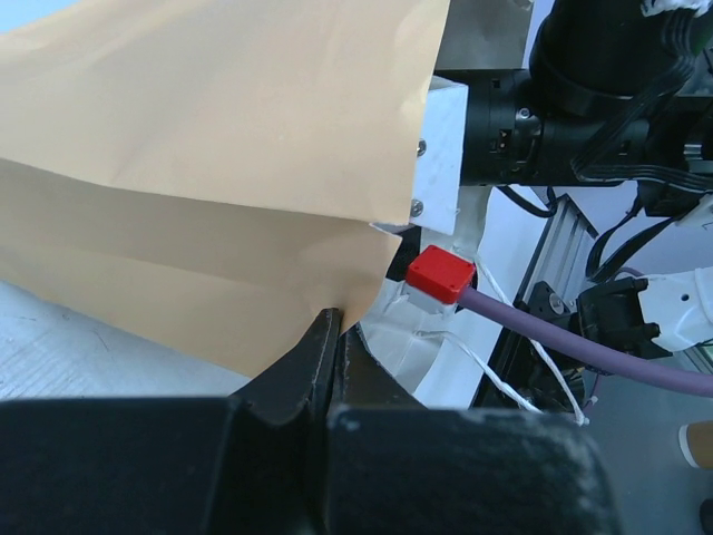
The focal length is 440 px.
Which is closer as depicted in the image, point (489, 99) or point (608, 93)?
point (608, 93)

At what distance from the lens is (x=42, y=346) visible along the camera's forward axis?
0.272 meters

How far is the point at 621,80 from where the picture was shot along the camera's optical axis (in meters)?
0.162

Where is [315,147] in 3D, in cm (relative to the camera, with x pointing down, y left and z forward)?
(-3.5, 1.1, 12.4)

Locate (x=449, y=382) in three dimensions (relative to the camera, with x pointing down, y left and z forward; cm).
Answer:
(11.2, -9.7, 44.6)

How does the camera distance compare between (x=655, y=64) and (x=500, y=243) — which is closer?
(x=655, y=64)

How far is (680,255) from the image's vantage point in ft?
2.221

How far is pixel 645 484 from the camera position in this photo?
578 millimetres

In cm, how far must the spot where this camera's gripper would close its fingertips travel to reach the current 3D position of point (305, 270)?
2.2

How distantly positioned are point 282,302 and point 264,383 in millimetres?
86

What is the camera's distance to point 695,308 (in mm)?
382

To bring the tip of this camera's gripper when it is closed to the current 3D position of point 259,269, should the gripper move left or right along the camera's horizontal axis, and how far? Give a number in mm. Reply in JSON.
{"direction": "left", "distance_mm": 31}

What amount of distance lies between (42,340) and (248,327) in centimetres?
17.2

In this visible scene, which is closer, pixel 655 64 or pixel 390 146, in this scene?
pixel 390 146

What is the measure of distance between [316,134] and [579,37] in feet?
0.352

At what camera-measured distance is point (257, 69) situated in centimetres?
13.4

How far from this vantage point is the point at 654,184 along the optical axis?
205mm

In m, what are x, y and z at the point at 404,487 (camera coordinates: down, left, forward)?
(0.015, -0.003, 0.029)

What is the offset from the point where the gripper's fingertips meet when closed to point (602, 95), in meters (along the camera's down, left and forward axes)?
(-0.086, -0.101, 0.018)

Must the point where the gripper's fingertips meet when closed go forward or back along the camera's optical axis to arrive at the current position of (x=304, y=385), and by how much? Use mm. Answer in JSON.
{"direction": "back", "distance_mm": 64}

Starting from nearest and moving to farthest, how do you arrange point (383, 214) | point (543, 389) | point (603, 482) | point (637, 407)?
point (603, 482) < point (383, 214) < point (543, 389) < point (637, 407)

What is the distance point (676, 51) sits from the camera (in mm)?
150

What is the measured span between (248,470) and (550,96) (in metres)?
0.190

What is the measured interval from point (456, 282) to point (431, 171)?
37 millimetres

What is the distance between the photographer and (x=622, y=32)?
147 mm

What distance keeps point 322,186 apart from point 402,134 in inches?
1.05

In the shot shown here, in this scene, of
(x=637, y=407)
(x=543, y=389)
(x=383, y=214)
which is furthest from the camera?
(x=637, y=407)
